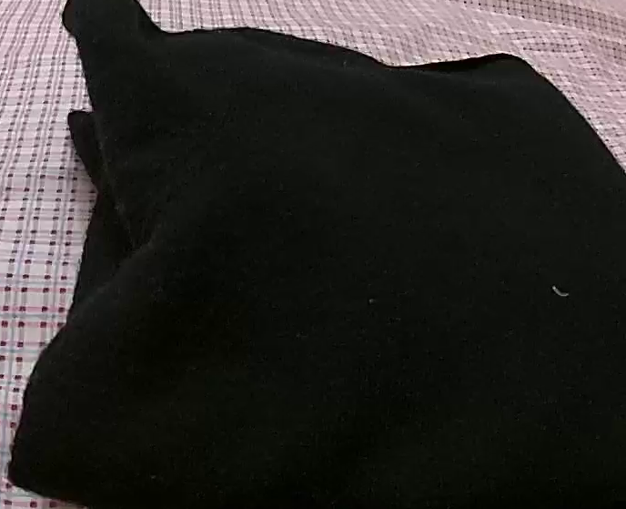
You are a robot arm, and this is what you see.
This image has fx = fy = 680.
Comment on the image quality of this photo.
Slightly soft and grainy, with little detail in the dark areas.

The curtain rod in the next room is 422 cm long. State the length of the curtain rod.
The curtain rod is 422 cm long.

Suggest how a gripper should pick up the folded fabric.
Pinch a folded edge and lift gently.

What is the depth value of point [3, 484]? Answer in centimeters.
16.0 cm

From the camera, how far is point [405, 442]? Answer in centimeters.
15.0 cm

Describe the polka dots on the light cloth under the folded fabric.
The light cloth has a checked pattern, not polka dots.

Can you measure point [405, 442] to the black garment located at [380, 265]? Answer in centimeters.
4.3 cm

